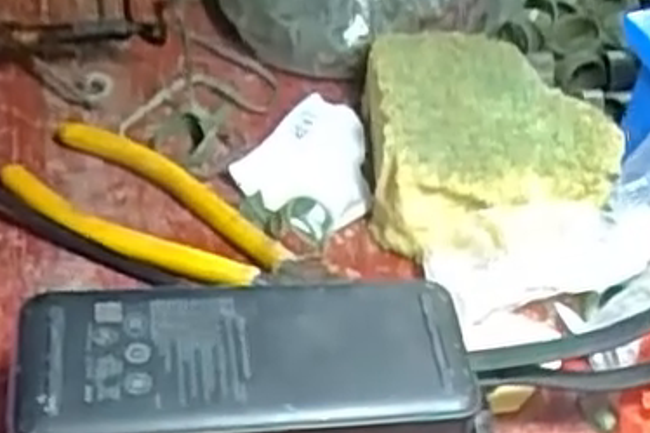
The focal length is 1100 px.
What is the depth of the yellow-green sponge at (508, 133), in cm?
45.7
